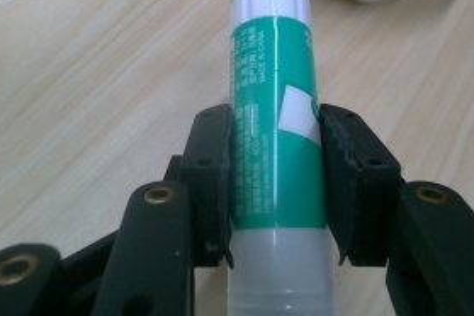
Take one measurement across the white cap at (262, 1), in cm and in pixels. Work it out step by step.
True size ≈ 2.5 cm
Opposite edges: (231, 2), (307, 1)
Size in pixels = √((307 − 231)² + (2 − 1)²) = 76 px
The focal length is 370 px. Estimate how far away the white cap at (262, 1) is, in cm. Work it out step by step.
Distance = focal length × true size ÷ size in pixels = 370 × 2.5 ÷ 76 = 12.2 cm
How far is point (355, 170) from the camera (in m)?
0.074
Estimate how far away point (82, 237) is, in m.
0.118
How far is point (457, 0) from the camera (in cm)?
18.9
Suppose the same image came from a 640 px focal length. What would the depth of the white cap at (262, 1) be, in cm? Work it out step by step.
Distance = focal length × true size ÷ size in pixels = 640 × 2.5 ÷ 76 = 21.1 cm
